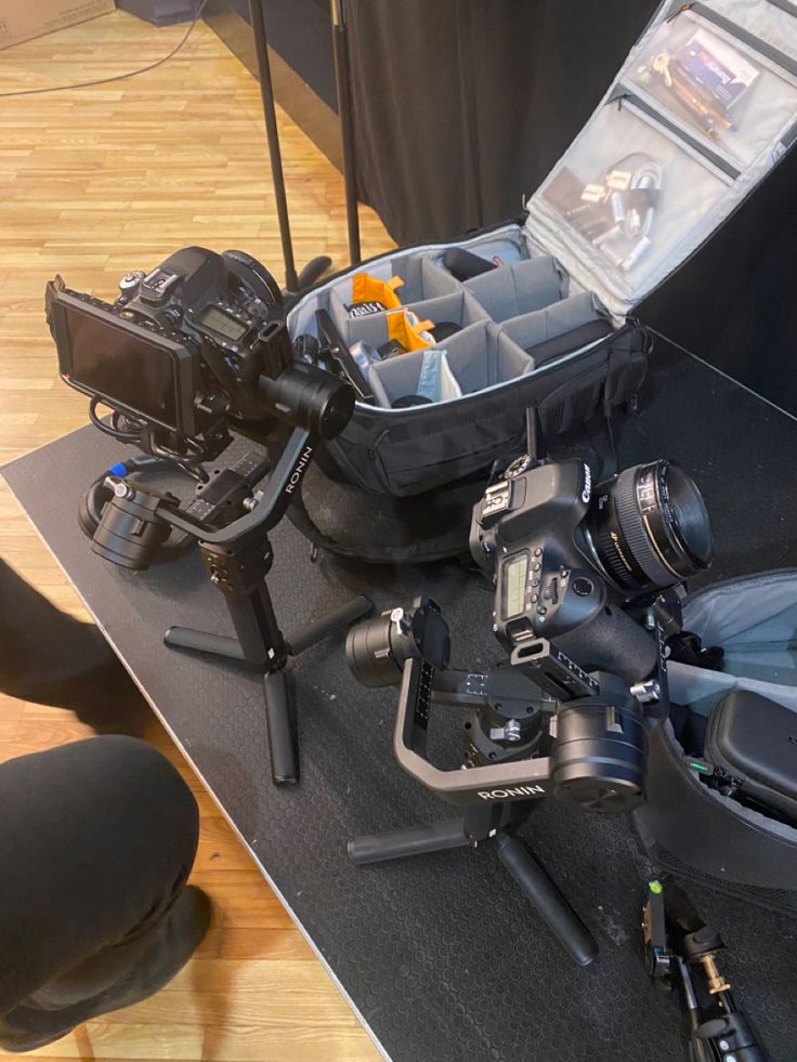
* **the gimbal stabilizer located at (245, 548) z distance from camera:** 79 centimeters
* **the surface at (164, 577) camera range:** 106 centimeters
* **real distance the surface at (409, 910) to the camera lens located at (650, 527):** 36 centimeters
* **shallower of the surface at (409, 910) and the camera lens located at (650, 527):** The camera lens located at (650, 527)
